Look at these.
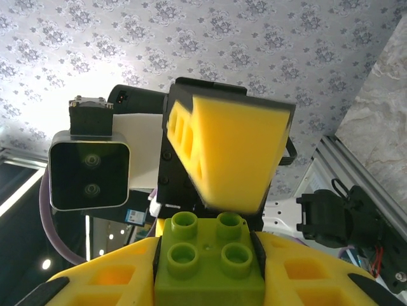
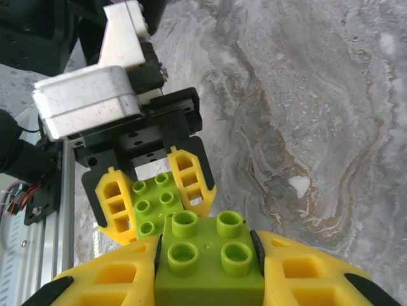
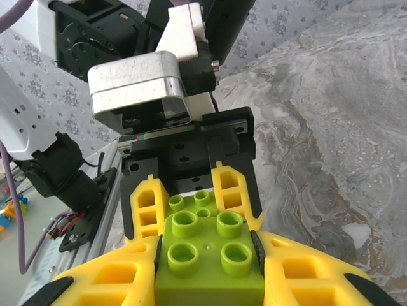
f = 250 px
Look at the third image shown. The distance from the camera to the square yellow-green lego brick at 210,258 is 76 mm.
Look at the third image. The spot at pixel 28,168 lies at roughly 383 mm from the camera.
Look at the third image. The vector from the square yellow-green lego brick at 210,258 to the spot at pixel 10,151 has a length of 415 mm.
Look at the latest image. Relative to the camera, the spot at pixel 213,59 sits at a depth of 117 mm.
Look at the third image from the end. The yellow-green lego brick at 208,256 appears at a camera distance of 78 mm.
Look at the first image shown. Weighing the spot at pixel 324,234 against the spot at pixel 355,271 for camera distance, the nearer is the spot at pixel 355,271.
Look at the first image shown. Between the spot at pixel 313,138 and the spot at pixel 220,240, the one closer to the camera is the spot at pixel 220,240.
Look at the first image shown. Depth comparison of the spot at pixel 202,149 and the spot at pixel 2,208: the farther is the spot at pixel 2,208.
